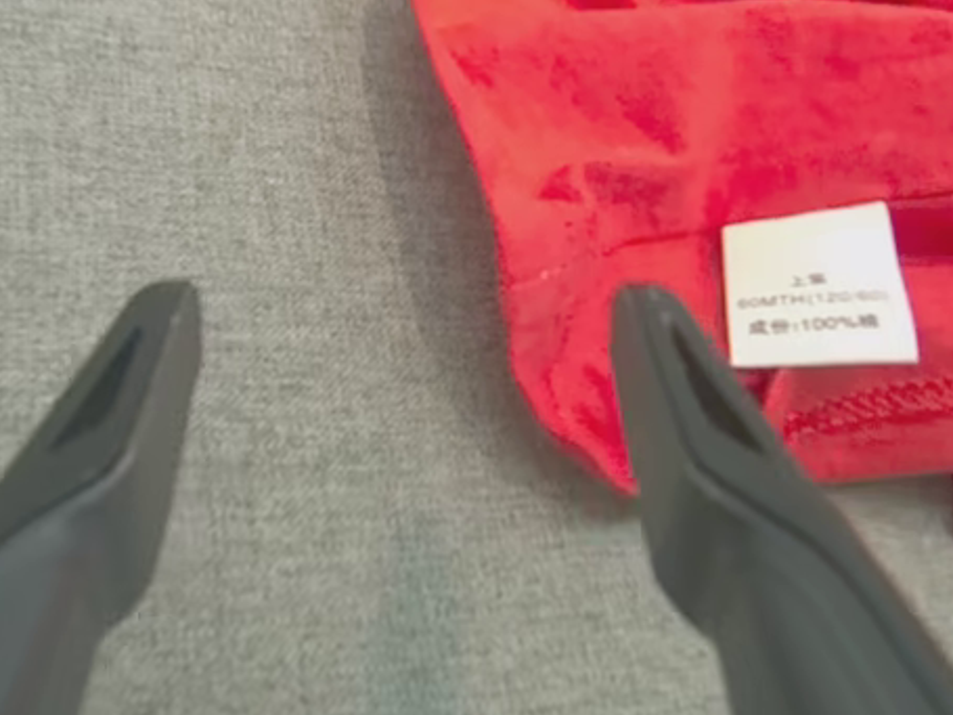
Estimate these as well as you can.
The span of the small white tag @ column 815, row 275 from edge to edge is 0.025 metres.
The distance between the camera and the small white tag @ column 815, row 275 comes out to 0.154 metres.
